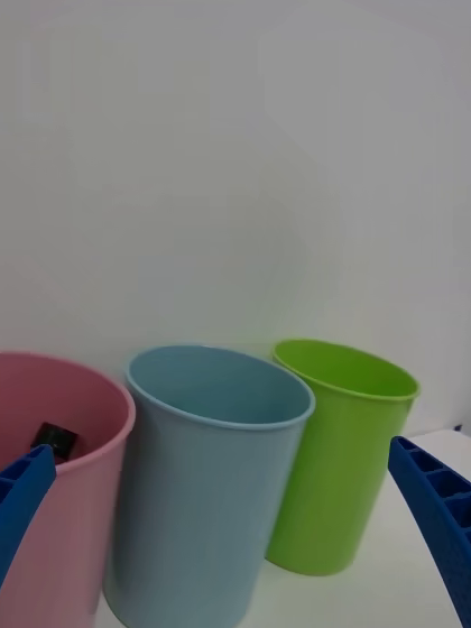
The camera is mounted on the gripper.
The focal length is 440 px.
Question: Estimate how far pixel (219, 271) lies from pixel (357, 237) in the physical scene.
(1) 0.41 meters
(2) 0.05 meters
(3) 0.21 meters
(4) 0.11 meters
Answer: 3

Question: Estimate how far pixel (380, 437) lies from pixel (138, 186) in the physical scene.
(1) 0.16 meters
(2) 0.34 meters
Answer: 2

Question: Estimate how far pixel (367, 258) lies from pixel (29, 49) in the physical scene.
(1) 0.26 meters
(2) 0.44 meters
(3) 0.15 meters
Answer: 2

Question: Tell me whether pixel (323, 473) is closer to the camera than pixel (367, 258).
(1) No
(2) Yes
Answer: 2

